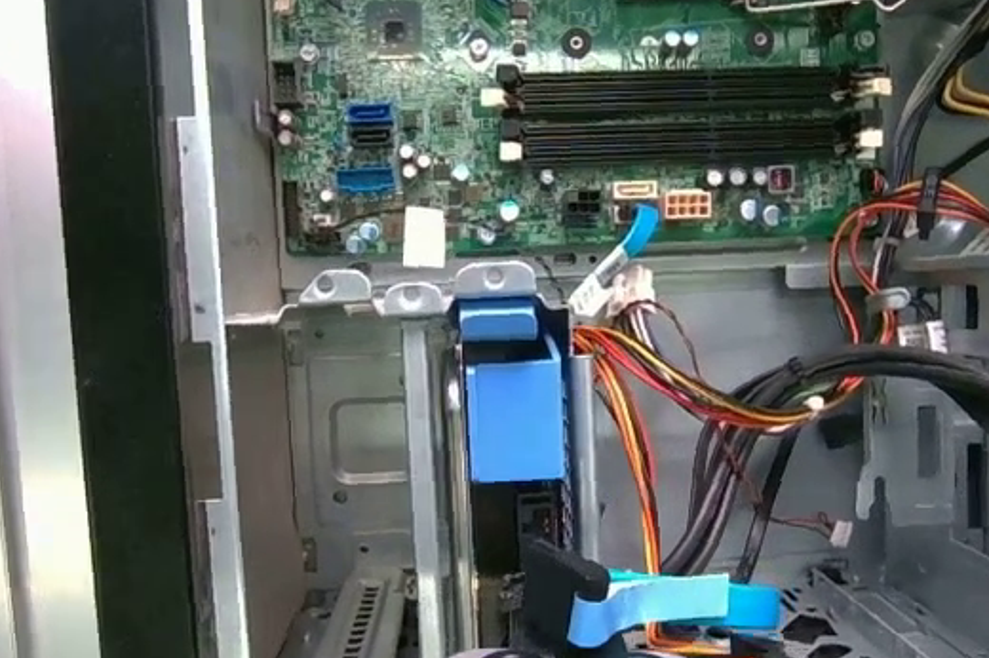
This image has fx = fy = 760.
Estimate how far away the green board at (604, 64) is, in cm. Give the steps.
Physical size: about 24.3 cm
Opposite edges: (274, 64), (873, 64)
Size in pixels = 873 - 274 = 599 px
Distance from the camera = focal length * physical size / size in pixels = 760 * 24.3 / 599 = 30.8 cm
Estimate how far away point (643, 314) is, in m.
0.304
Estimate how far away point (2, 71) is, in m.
0.308
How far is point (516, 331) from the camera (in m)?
0.162
